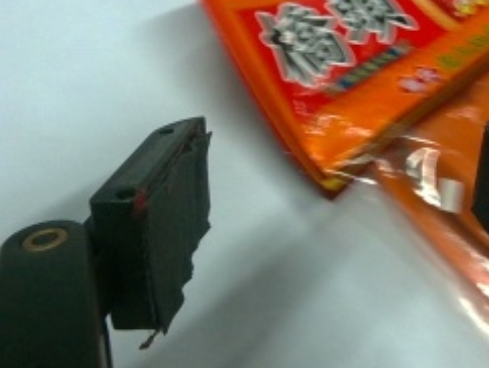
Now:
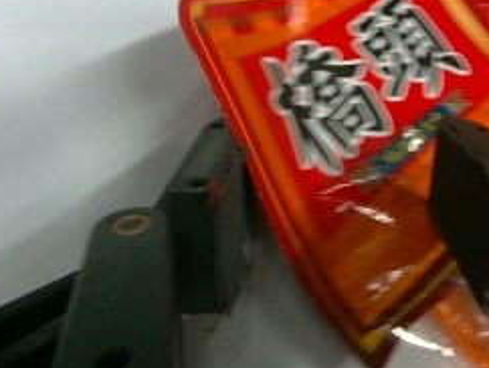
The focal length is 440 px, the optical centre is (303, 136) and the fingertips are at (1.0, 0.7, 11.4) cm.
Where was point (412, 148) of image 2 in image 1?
[368, 74]
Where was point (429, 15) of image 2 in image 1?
out of view
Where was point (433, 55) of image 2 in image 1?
[387, 15]
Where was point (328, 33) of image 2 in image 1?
out of view
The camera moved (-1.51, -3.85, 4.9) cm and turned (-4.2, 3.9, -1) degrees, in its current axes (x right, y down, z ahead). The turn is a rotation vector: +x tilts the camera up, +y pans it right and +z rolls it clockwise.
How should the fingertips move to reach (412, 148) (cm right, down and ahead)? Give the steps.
In image 1: (368, 74)
Lens distortion: small
With the camera's turn undone = (368, 74) rotated by (4.2, -3.9, 1) degrees = (340, 42)
Parallax in y = 42 - 148 = -106 px
Pixels from centre = 42 - 136 = -94 px
Depth = (focal length * move down - pixels from centre * move ahead) / parallax = (440 * (-3.85) - (-94) * 4.9) / (-106) = (-1694 - (-460.6)) / (-106) = -1233.4 / (-106) = 11.6 cm
Right of the camera = (x - centre x) * depth / focal length = (412 - 303) * 11.6 / 440 = 2.9 cm
Down from the camera = (y - centre y) * depth / focal length = (148 - 136) * 11.6 / 440 = 0.3 cm
From the fingertips = (right, down, depth) - fingertips = (2.9, 0.3, 11.6) - (1.0, 0.7, 11.4) = (1.9, -0.4, 0.2) cm
If I closed now, would that point be between the fingertips? yes
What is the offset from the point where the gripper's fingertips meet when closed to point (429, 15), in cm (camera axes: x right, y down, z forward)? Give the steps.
In image 1: out of view, so can't triangulate
Depth by eye ~ 13.4 cm
Right of the camera = (x - centre x) * depth / focal length = (429 - 303) * 13.4 / 440 = 3.8 cm
Down from the camera = (y - centre y) * depth / focal length = (15 - 136) * 13.4 / 440 = -3.7 cm
From the fingertips = (right, down, depth) - fingertips = (3.8, -3.7, 13.4) - (1.0, 0.7, 11.4) = (2.8, -4.4, 2.0) cm
If I closed now, would that point be between the fingertips? no
